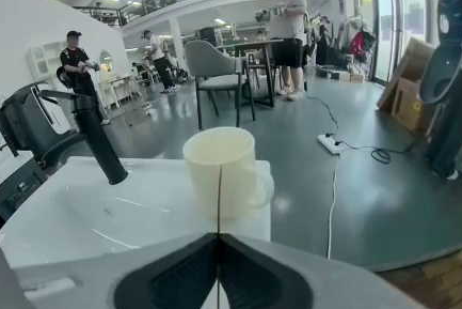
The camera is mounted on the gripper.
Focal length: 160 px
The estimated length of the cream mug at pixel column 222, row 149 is eleven centimetres.
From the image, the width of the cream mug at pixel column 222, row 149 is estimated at seven centimetres.
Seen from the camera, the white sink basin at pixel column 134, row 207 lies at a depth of twenty-six centimetres.
